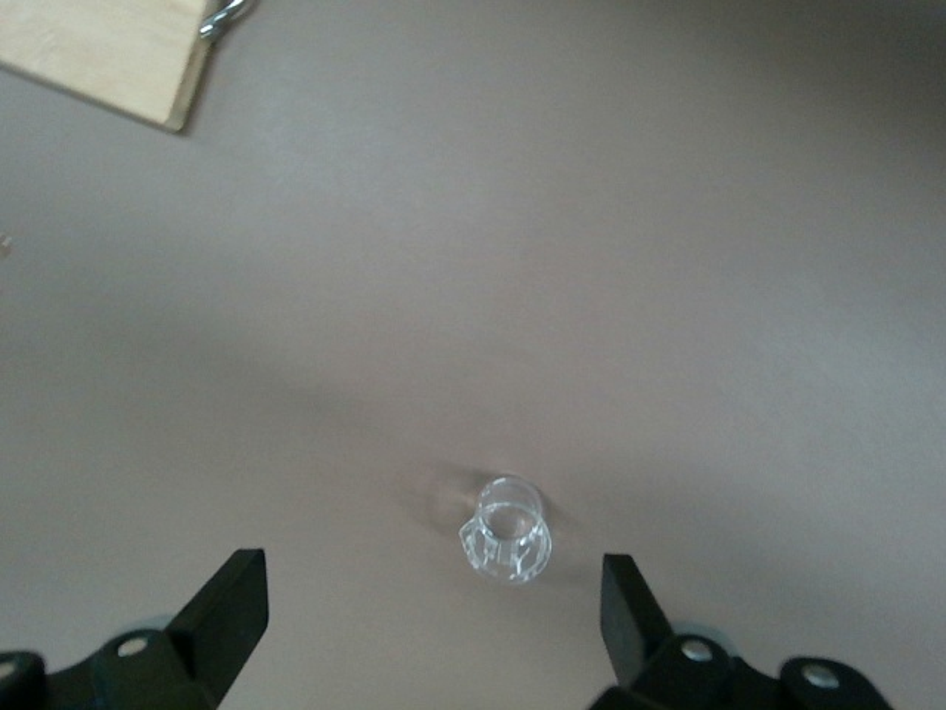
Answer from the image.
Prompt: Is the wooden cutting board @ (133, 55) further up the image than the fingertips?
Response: yes

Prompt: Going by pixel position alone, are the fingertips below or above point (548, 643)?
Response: above

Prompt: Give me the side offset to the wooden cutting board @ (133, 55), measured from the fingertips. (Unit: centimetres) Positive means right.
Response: -20.4

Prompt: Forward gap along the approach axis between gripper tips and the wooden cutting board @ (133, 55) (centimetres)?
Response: 22.3

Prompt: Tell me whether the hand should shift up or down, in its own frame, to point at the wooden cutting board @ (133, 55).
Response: up

